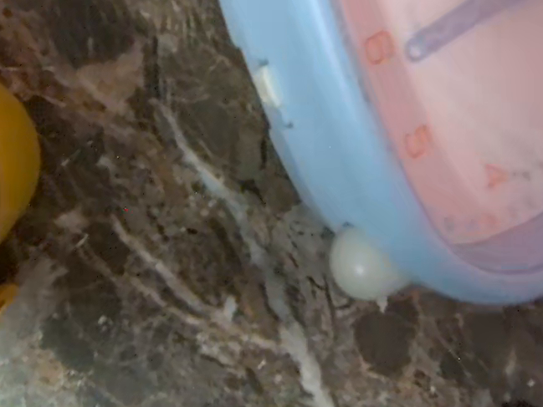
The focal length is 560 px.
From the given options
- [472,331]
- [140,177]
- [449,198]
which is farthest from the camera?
[472,331]

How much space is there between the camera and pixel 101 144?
0.390 ft

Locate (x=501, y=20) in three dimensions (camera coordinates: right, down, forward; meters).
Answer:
(0.038, -0.029, 0.094)

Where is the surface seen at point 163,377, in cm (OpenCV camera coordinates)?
(-2.5, 3.6, 13.2)

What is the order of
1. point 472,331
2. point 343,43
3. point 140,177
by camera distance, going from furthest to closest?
point 472,331, point 140,177, point 343,43

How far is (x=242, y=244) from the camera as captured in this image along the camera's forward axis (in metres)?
0.130

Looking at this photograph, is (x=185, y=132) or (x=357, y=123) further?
(x=185, y=132)

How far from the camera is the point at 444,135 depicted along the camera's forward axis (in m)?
0.094

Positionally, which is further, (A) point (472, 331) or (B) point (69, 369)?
(A) point (472, 331)

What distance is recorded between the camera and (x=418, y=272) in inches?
3.45

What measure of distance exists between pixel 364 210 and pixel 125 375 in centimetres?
7.3

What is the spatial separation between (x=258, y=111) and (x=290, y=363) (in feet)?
0.181

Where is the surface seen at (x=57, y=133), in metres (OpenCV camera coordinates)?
(-0.046, -0.014, 0.116)

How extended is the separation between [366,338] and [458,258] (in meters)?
0.060

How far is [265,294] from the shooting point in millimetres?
134

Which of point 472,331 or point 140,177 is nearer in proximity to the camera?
point 140,177

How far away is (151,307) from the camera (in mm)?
128

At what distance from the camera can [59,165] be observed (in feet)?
0.386

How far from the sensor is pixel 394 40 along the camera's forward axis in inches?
3.42

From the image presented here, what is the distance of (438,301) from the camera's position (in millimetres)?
145

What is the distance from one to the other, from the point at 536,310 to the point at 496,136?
69mm

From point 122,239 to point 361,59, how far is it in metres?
0.070
